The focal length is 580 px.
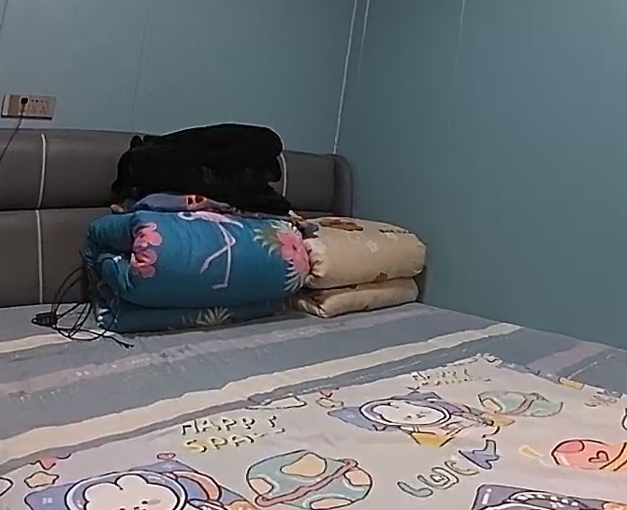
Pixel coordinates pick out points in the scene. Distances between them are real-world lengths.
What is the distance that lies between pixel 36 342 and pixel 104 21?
4.054 feet

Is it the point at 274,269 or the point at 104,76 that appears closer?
the point at 274,269

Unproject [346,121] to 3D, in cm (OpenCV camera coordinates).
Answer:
(14.1, -65.8, 278.4)

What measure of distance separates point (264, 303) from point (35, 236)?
834 millimetres

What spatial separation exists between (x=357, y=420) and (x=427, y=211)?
1525 millimetres

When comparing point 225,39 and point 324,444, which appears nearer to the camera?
point 324,444

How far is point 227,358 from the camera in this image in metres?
1.362

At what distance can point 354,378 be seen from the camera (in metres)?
1.241

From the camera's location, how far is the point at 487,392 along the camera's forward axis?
115.9 centimetres

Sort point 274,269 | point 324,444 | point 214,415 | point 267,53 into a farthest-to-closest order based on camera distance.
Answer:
point 267,53 → point 274,269 → point 214,415 → point 324,444

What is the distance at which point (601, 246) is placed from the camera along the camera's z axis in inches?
70.91

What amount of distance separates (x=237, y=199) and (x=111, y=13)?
3.197ft

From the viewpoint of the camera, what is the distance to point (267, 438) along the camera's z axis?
899 millimetres

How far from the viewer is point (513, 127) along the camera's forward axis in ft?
6.833

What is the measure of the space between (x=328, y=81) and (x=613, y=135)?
1425 millimetres

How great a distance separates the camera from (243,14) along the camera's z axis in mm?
2381

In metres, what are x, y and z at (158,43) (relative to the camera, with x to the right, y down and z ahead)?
(-0.641, -0.852, 2.141)

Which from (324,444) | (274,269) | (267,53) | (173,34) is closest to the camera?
(324,444)

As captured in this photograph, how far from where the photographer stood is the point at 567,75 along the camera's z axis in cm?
191.3

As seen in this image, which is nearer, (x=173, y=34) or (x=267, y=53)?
(x=173, y=34)

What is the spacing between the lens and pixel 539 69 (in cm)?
200.3

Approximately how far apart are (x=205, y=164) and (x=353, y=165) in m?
1.134

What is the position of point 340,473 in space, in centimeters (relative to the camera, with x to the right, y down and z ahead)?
(3.2, 30.6, 77.1)
